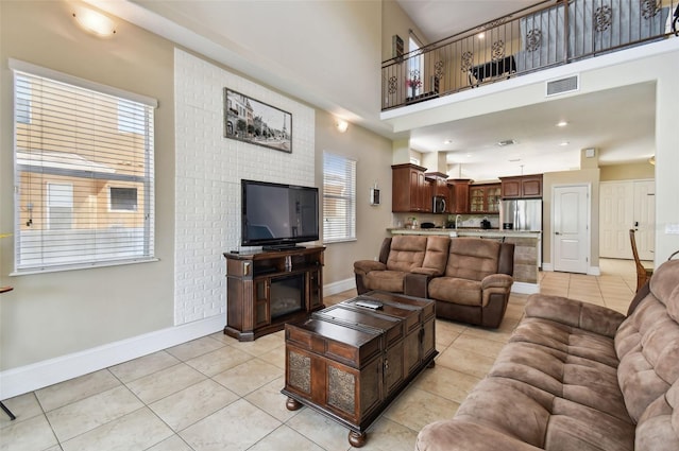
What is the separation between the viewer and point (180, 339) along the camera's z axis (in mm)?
3049

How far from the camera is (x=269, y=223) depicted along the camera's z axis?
3.53m

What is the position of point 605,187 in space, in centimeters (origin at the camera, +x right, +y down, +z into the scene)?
(792, -114, 879)

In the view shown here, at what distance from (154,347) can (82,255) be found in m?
1.07

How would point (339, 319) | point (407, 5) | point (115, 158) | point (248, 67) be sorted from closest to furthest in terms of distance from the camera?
point (339, 319) → point (115, 158) → point (248, 67) → point (407, 5)

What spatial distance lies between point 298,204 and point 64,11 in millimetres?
2661

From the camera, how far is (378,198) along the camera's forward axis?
602 centimetres

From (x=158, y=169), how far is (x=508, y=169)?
10.3 metres

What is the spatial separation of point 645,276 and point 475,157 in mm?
4994

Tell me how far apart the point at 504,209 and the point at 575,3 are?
492 cm

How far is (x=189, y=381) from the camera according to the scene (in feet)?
7.64

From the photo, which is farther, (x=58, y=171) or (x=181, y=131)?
(x=181, y=131)

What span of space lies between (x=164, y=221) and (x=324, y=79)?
3015mm

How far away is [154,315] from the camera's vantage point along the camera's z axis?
2880mm

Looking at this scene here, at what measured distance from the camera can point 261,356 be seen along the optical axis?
277 cm

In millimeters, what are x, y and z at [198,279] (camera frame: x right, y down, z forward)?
(-1537, 590, 3210)

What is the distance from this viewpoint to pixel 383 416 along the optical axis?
6.25 ft

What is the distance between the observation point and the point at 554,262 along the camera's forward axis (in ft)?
24.3

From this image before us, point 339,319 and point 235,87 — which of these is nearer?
point 339,319

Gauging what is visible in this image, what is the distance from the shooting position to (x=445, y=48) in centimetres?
826

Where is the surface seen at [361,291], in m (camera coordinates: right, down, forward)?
(0.33, 0.98, 4.39)

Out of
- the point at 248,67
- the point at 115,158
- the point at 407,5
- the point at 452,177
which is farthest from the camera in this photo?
the point at 452,177

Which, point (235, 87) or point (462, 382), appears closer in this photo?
point (462, 382)
